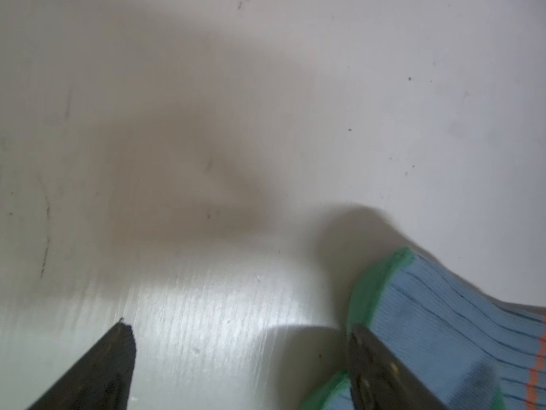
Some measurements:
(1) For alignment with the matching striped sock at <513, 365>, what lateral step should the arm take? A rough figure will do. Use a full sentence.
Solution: The lateral shift required before the jaws line up with the matching striped sock at <513, 365> is 187 mm right.
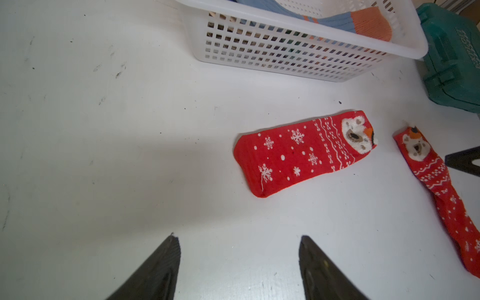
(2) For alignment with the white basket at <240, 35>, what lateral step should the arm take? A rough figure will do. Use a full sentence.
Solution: The lateral shift required before the jaws line up with the white basket at <240, 35> is 2 mm right.
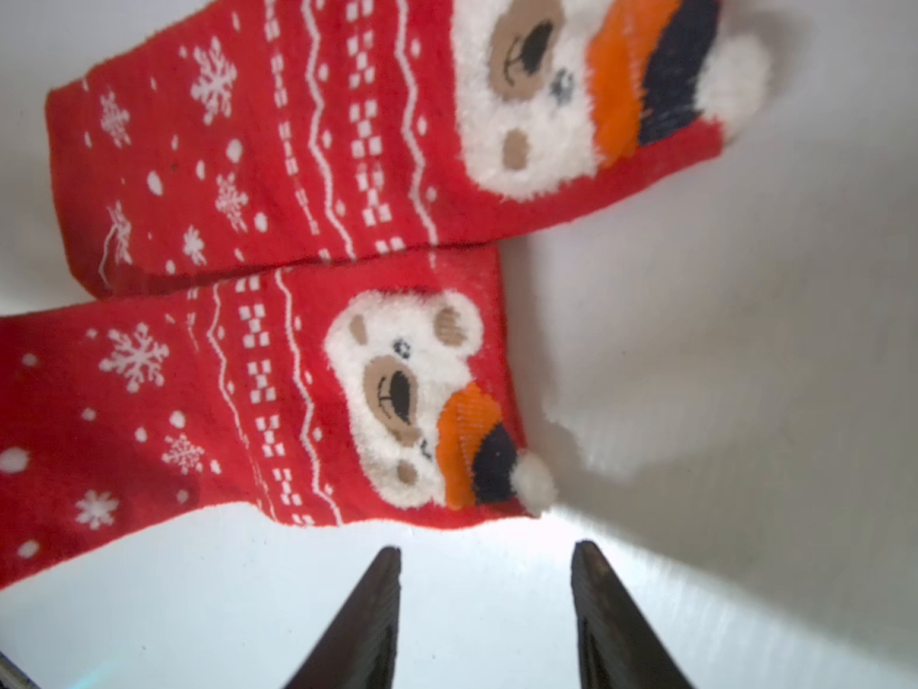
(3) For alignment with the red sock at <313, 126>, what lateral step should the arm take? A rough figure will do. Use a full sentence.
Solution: The lateral shift required before the jaws line up with the red sock at <313, 126> is 44 mm left.
